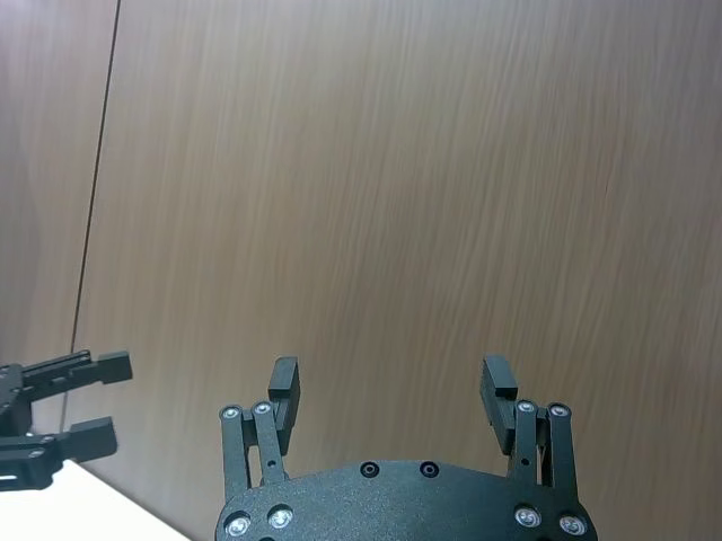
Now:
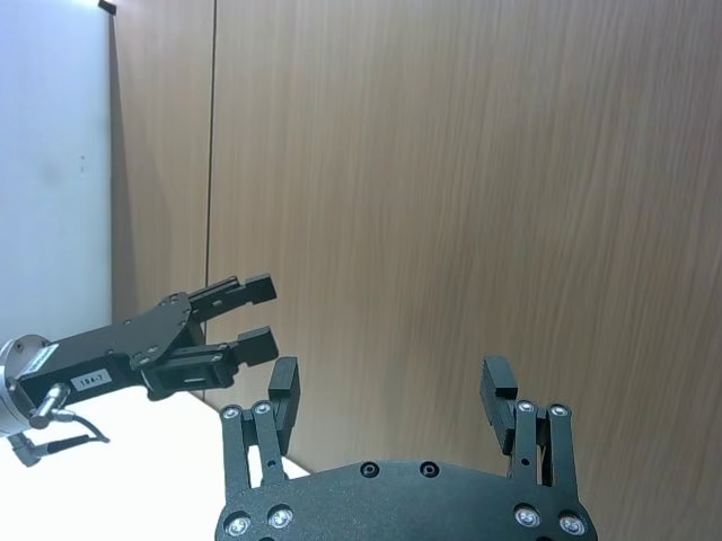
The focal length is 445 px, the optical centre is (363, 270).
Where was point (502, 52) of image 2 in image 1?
[404, 104]
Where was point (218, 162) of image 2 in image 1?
[105, 181]
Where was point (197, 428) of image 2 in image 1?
hidden
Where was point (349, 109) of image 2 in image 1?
[253, 141]
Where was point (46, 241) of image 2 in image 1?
out of view
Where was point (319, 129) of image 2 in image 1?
[221, 157]
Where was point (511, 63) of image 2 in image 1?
[412, 116]
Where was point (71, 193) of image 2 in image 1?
out of view
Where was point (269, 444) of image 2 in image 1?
on the gripper
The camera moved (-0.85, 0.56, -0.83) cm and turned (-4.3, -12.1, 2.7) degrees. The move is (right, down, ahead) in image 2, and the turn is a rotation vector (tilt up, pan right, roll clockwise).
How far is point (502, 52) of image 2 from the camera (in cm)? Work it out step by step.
Match in image 1: (404, 104)
Lens distortion: small
With the camera's turn undone = (404, 104) rotated by (4.3, 12.1, -2.7) degrees = (496, 52)
Disparity in x = 496 - 502 = -6 px, too small to triangulate
Depth by eye: about 37.4 cm
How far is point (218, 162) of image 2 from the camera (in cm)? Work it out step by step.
Match in image 1: (105, 181)
Lens distortion: small
With the camera's turn undone = (105, 181) rotated by (4.3, 12.1, -2.7) degrees = (211, 165)
Disparity in x = 211 - 218 = -7 px, too small to triangulate
Depth by eye: about 64.5 cm
